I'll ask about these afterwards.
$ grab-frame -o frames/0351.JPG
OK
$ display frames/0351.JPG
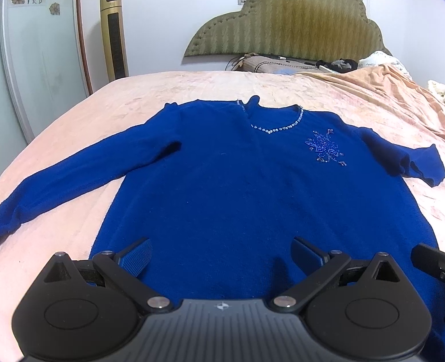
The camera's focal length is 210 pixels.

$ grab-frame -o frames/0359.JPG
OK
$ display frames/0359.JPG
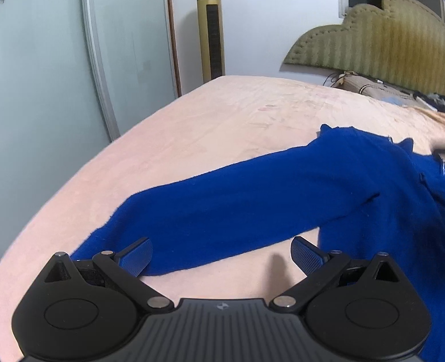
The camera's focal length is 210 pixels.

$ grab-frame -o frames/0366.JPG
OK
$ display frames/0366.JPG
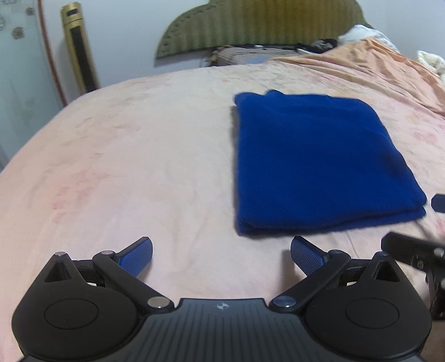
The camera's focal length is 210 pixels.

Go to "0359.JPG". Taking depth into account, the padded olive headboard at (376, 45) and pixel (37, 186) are 1.939 m apart.
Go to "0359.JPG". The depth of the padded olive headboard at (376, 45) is 0.936 m.
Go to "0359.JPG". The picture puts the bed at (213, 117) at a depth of 0.371 m.
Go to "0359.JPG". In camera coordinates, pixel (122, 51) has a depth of 0.769 m.
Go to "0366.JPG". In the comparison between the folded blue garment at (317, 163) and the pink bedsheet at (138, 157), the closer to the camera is the folded blue garment.
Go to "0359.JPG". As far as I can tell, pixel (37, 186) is 0.502 m from the camera.
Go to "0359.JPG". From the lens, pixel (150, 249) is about 0.129 m away.
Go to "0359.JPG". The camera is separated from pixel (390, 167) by 0.212 m.
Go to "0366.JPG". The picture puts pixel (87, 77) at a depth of 0.945 m.
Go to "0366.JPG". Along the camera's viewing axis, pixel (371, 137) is 0.218 m out.
